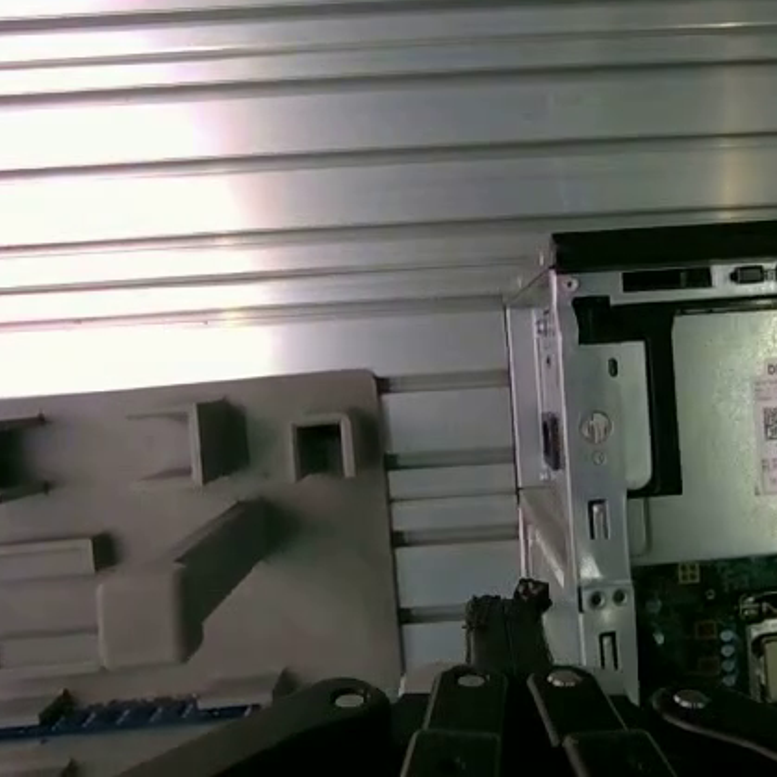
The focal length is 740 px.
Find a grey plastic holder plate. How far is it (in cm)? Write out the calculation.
Location: (82, 494)
Endpoints: (148, 391), (177, 695)
Size in pixels = √((177 − 148)² + (695 − 391)²) = 305 px
Actual size ≈ 15.4 cm
Distance = focal length × actual size / size in pixels = 740 × 15.4 / 305 = 37.4 cm
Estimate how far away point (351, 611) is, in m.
0.370
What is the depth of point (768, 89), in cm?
39.0
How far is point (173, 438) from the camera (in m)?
0.370
